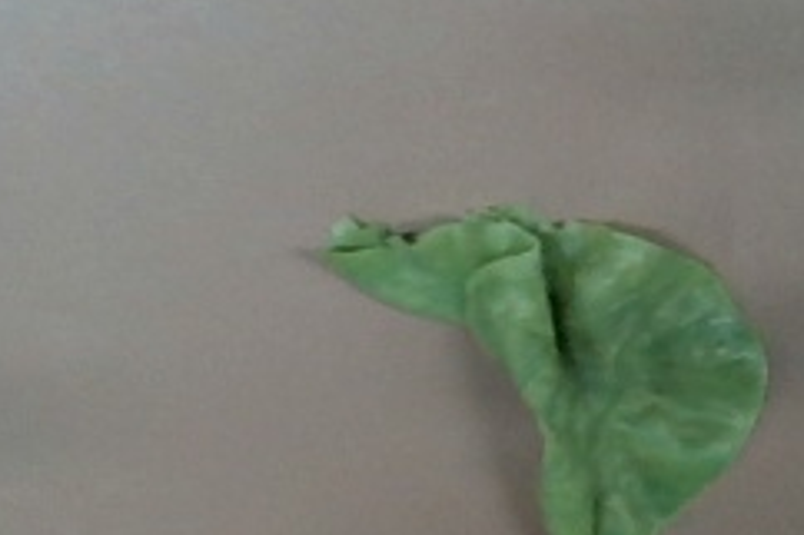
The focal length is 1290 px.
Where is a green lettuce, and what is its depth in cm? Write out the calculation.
Pixel: (632, 353)
Edges: (479, 214), (699, 489)
Apparent size = sqrt((699 - 479)**2 + (489 - 214)**2) = 352 px
Physical size ~ 11.7 cm
Distance from the camera = focal length * physical size / apparent size = 1290 * 11.7 / 352 = 42.9 cm
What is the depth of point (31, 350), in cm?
40.8
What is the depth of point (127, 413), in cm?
41.5
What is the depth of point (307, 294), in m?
0.406
